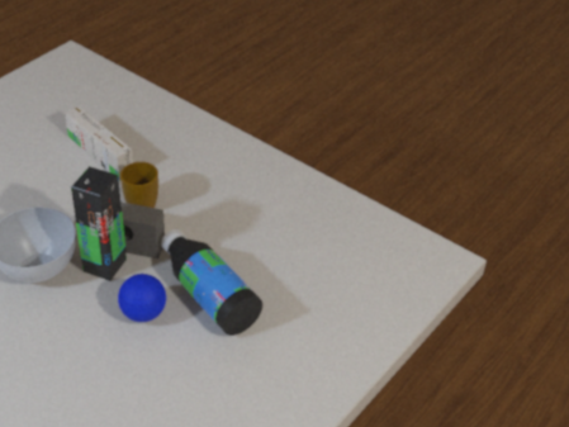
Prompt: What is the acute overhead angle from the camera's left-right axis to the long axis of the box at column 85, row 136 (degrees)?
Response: 47 degrees.

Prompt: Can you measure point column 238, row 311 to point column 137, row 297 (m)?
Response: 0.116 metres.

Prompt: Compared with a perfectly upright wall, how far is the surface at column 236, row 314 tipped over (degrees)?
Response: 1 degree.

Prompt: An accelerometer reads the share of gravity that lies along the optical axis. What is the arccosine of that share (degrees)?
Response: 47 degrees.

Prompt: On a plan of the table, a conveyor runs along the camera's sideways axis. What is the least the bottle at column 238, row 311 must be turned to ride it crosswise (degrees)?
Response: 40 degrees.

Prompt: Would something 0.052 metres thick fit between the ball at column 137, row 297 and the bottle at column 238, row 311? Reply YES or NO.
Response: NO.

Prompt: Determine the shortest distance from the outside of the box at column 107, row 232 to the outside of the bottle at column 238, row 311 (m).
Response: 0.045 metres.

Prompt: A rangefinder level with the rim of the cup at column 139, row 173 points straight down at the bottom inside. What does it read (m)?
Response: 0.055 metres.

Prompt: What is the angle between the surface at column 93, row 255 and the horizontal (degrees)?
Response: 90 degrees.

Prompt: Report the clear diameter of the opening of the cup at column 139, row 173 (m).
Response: 0.046 metres.

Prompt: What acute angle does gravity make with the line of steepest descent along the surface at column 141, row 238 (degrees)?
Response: 0 degrees.

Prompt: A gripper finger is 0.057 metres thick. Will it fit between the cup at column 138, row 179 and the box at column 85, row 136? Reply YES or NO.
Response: NO.

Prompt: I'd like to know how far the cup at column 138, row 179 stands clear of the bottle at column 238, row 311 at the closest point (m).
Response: 0.076 metres.

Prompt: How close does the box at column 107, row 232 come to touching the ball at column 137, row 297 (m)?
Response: 0.039 metres.

